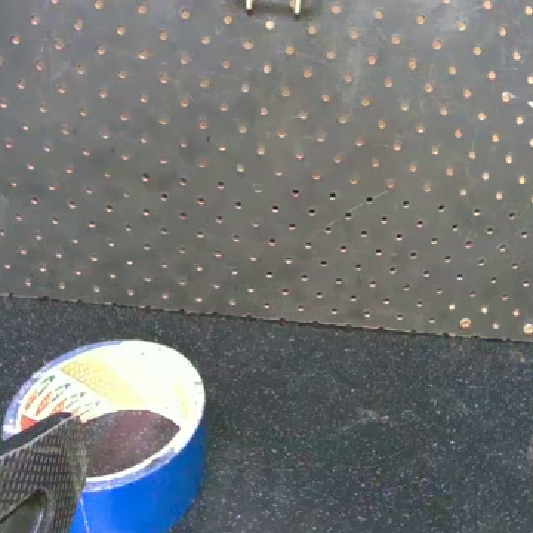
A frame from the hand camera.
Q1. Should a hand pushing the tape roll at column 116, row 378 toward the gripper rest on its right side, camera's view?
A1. no

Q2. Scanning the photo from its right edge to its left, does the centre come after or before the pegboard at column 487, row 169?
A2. after

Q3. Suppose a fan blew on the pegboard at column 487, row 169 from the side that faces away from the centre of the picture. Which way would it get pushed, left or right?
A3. left

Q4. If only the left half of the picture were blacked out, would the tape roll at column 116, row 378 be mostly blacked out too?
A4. yes

